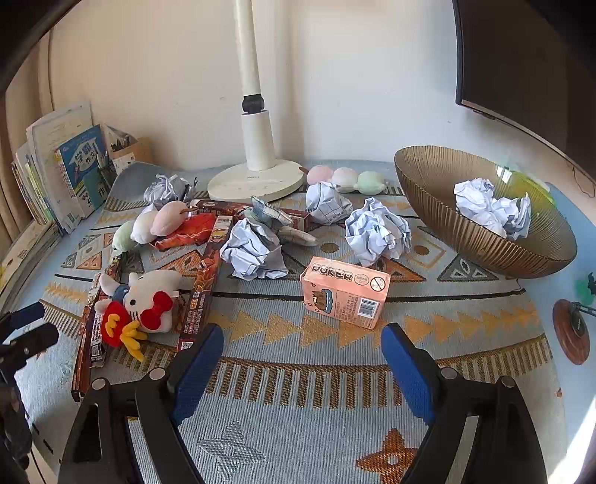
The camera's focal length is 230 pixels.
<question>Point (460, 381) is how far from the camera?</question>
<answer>about 6.4 cm</answer>
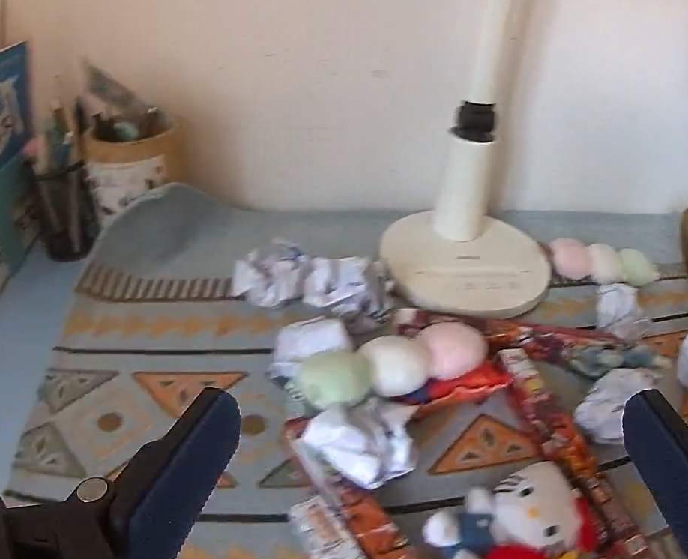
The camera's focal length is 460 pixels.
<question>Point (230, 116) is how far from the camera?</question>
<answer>about 42.0 cm</answer>
